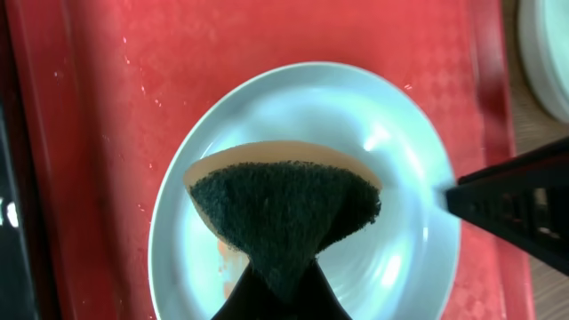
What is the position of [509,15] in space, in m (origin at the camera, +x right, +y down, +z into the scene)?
(0.198, -0.128, 0.251)

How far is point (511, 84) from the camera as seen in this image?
251mm

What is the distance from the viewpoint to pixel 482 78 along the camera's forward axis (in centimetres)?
22.8

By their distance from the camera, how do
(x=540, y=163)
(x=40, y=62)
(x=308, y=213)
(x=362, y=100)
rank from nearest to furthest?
(x=308, y=213), (x=40, y=62), (x=540, y=163), (x=362, y=100)

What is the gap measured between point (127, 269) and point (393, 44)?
20.7cm

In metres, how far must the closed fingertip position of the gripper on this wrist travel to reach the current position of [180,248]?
0.069

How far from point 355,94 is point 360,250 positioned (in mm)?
96

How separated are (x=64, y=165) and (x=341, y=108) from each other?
13.9cm

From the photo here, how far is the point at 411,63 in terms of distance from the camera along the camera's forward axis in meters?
0.204

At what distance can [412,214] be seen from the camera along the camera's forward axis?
19.4 centimetres

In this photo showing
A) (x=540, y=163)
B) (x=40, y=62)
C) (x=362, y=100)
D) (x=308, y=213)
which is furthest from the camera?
(x=362, y=100)

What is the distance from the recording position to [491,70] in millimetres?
224

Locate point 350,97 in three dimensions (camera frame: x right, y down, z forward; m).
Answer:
(0.039, -0.038, 0.171)

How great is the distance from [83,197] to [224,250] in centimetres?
6.8

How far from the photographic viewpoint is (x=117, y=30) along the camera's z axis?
0.437ft

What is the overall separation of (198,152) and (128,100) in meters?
0.040

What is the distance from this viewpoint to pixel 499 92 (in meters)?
0.223

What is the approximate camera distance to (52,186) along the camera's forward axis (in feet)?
0.366

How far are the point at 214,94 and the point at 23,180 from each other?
0.281ft

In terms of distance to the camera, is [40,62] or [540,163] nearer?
[40,62]

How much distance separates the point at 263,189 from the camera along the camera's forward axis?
0.076 m

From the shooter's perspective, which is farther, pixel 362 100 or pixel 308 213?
pixel 362 100

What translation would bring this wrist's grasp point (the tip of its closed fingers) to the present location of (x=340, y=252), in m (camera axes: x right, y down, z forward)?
(0.034, 0.022, 0.080)

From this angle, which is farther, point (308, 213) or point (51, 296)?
point (51, 296)

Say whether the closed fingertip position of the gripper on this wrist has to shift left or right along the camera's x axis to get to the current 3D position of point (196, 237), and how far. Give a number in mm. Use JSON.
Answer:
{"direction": "left", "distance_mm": 43}

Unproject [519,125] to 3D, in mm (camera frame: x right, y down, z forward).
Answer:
(210, -31, 256)

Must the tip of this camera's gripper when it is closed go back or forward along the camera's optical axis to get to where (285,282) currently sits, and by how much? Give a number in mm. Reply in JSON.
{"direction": "back", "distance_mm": 21}
